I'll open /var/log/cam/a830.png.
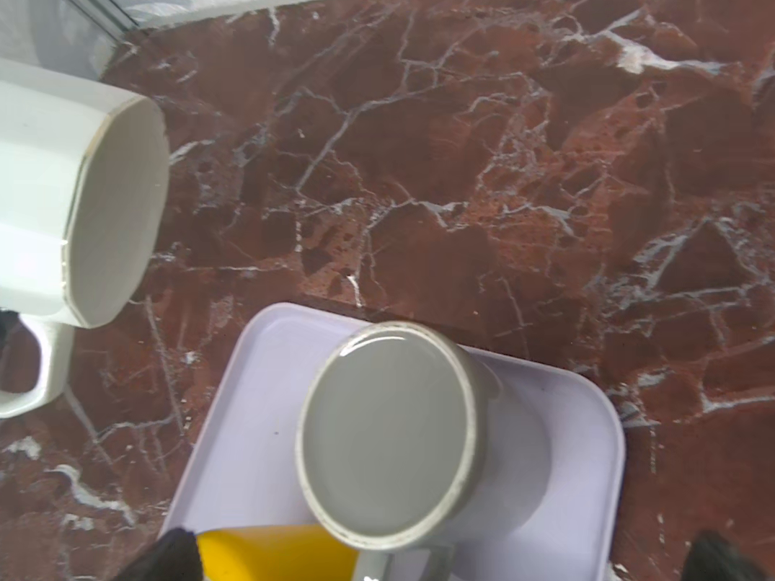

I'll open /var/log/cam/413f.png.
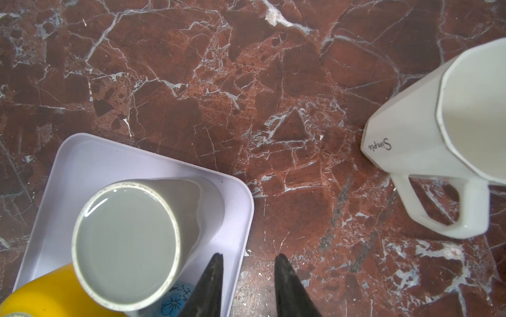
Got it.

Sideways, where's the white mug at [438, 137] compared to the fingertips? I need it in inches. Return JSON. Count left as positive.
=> {"left_in": -4.8}
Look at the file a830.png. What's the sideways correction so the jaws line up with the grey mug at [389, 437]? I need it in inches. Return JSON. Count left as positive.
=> {"left_in": 0.6}
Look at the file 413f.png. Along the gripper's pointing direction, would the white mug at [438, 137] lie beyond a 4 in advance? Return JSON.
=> {"estimate": false}
